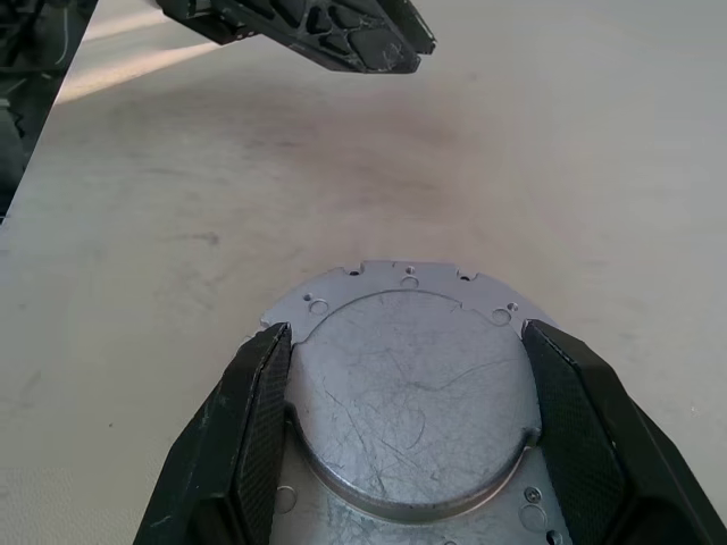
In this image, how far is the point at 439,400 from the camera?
3.62 inches

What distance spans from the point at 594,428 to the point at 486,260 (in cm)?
9.8

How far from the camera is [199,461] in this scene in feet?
0.21

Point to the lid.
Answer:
[409, 421]

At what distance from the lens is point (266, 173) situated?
202 mm

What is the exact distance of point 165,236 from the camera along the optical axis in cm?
17.7

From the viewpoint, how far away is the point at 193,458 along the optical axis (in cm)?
6.5

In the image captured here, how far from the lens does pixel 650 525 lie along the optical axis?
0.202ft

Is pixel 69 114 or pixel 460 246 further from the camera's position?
pixel 69 114

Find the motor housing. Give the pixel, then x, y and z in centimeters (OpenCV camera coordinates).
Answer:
(403, 278), at (1.2, 0.2, 11.6)

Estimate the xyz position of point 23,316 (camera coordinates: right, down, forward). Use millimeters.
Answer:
(-115, 16, 151)

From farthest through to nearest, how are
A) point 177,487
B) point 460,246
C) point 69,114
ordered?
point 69,114 → point 460,246 → point 177,487

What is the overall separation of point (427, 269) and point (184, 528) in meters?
0.08

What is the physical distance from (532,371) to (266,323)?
0.06m

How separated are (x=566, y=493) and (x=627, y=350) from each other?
0.08 m

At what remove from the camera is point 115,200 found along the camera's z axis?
7.61 inches

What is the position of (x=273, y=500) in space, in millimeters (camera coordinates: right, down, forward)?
(-15, 41, 79)

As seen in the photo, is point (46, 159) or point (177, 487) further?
point (46, 159)

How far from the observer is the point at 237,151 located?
0.21 m
